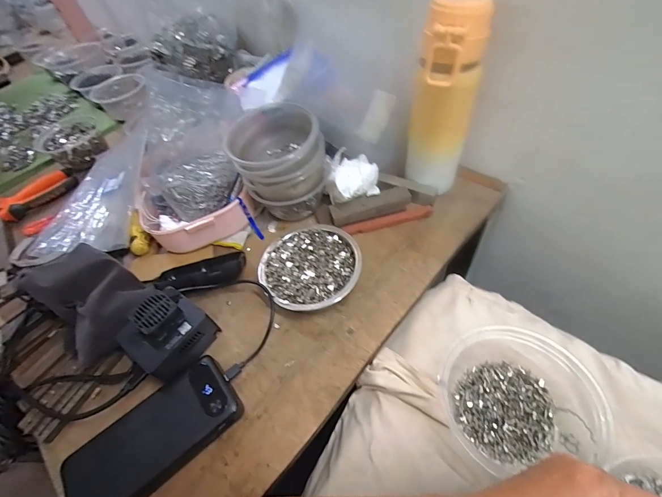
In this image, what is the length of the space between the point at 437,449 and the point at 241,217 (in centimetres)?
36.0

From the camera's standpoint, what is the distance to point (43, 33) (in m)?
1.185

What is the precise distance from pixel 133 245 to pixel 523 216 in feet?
1.903

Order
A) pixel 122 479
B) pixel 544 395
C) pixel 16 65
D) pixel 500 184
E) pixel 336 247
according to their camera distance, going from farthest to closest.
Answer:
pixel 16 65, pixel 500 184, pixel 336 247, pixel 544 395, pixel 122 479

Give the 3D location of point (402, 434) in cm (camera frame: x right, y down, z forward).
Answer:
(7.1, 18.5, 32.2)

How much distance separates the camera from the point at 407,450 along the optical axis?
12.31 inches

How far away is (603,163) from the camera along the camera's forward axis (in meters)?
0.398

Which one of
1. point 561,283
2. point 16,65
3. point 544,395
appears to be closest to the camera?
point 544,395

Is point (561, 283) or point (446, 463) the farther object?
point (561, 283)

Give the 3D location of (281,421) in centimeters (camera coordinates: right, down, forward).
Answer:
(-4.9, 16.9, 31.7)

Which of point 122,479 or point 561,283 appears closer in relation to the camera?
point 122,479

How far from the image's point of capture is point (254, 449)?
0.305 metres

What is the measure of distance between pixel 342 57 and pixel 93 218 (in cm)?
44.0

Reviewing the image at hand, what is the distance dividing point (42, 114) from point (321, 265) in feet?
2.730

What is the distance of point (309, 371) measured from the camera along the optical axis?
1.124ft

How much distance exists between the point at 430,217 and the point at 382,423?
267 millimetres

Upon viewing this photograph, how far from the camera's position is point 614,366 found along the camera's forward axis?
0.340 metres

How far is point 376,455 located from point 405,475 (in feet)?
0.100

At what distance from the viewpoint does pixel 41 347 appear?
1.287 feet

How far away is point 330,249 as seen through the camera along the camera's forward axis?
1.348 ft

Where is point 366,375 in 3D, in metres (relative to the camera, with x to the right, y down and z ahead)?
(0.038, 0.137, 0.347)

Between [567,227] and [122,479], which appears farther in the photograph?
[567,227]

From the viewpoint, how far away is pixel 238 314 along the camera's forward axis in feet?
1.307
